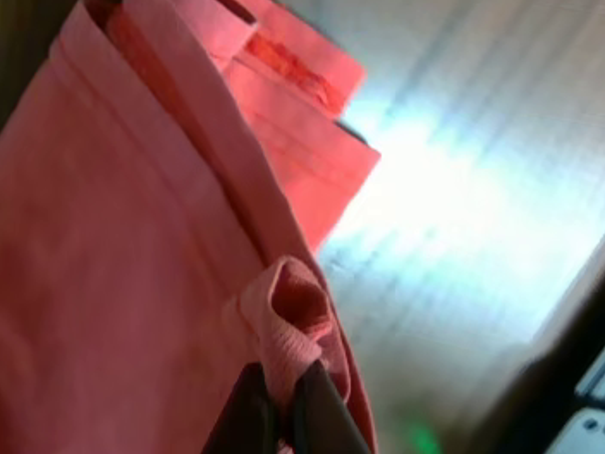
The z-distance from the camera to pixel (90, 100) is 6 in.
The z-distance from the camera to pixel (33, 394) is 8 in.
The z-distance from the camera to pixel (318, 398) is 3 in.
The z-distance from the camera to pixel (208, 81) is 6 in.
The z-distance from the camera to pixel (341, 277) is 10 in.
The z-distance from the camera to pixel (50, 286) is 7 in.
